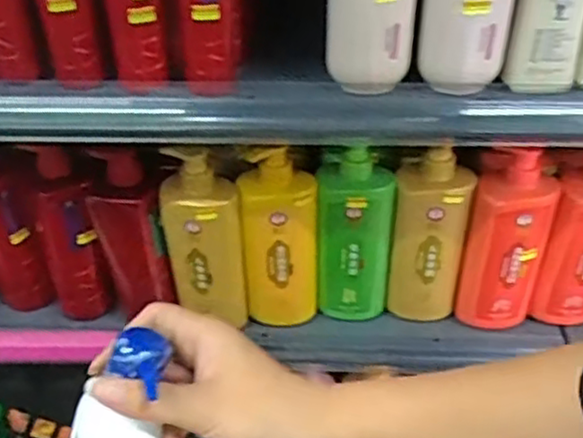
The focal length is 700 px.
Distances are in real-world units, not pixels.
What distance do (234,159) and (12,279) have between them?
1.077ft

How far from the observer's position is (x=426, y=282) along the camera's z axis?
82.7cm

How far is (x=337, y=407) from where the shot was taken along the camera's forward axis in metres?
0.39

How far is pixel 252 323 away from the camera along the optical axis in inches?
33.57

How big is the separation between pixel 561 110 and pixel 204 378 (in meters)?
0.44

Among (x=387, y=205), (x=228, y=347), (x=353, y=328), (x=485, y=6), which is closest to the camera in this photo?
(x=228, y=347)

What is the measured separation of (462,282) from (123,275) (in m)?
0.40

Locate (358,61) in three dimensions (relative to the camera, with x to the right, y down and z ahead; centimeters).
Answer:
(5.9, -13.8, 61.6)

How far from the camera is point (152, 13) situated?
1.968 ft

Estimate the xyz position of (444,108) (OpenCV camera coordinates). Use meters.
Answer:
(0.141, -0.102, 0.648)

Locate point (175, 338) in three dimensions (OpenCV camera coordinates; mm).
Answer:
(-69, 71, 412)

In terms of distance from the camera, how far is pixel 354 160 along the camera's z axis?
2.484 feet

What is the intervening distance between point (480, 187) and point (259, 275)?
267 millimetres

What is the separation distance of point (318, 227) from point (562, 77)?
289mm

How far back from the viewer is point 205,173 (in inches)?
28.69

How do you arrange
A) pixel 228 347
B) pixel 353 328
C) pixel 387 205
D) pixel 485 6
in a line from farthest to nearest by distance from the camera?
pixel 353 328 → pixel 387 205 → pixel 485 6 → pixel 228 347

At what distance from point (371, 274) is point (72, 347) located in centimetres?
34.3

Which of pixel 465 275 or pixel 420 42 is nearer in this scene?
pixel 420 42

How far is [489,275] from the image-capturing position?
0.80m

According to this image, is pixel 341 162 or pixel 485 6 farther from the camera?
pixel 341 162

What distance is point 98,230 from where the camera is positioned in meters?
0.80

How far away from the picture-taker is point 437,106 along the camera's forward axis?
64.6 cm

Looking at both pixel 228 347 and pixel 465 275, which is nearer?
pixel 228 347
